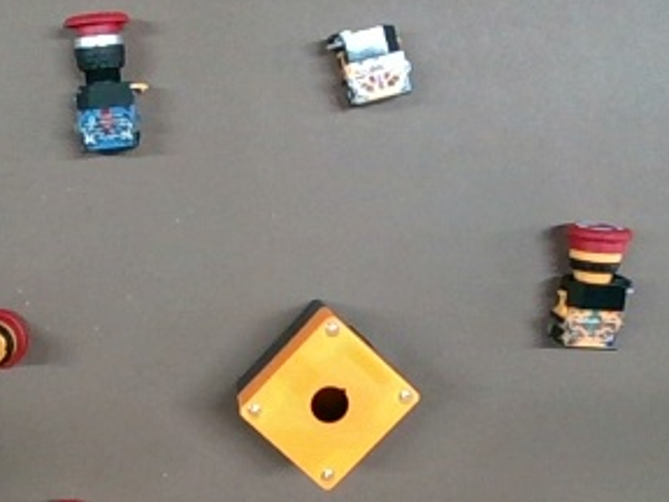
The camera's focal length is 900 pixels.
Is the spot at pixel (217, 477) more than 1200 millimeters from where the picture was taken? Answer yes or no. No
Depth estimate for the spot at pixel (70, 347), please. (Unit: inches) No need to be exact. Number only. 22
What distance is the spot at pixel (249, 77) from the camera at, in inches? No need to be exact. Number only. 22
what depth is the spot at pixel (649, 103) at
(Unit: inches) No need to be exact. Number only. 23
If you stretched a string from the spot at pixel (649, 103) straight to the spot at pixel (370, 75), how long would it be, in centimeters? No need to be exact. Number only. 18
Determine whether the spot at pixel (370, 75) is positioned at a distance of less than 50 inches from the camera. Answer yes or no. Yes
